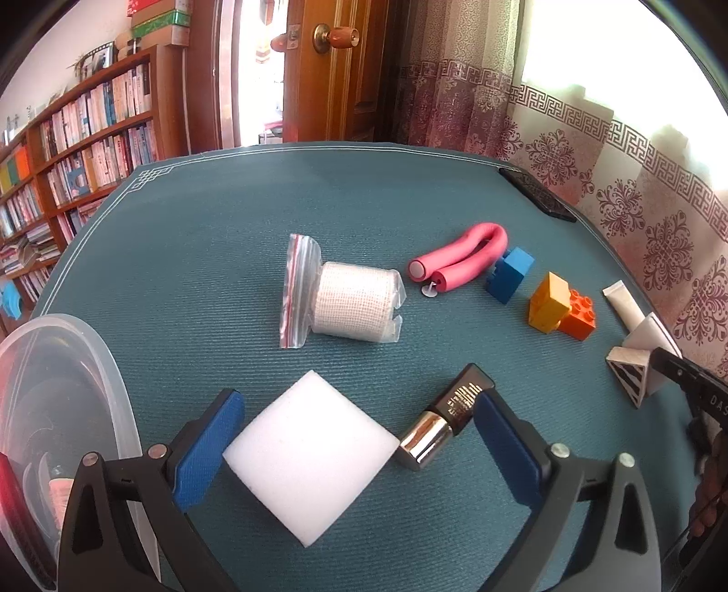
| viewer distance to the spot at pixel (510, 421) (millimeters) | 80 |
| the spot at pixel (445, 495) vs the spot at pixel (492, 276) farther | spot at pixel (492, 276) |
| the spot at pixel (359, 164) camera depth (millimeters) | 340 |
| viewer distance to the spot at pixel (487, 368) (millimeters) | 152 |
